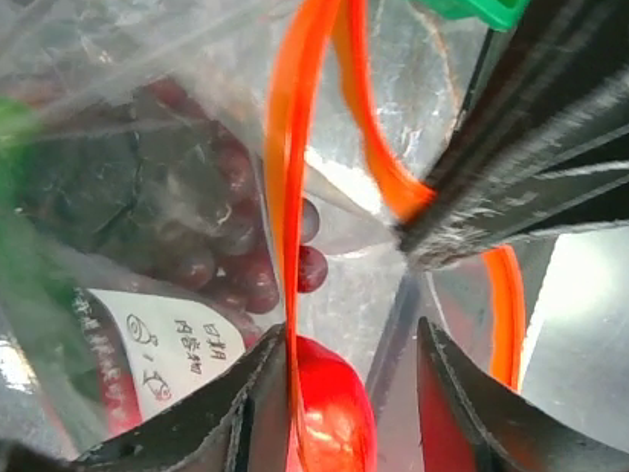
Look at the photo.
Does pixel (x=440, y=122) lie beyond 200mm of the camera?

Yes.

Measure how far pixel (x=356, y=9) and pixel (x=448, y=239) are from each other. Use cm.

Roughly 5.9cm in a straight line.

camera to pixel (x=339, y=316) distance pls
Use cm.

It's 41.0cm away.

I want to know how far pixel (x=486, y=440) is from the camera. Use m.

It's roughly 0.077m from the lens.

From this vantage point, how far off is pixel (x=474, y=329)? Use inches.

Looks like 18.1in.

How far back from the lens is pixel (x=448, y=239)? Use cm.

Estimated at 14.5cm.

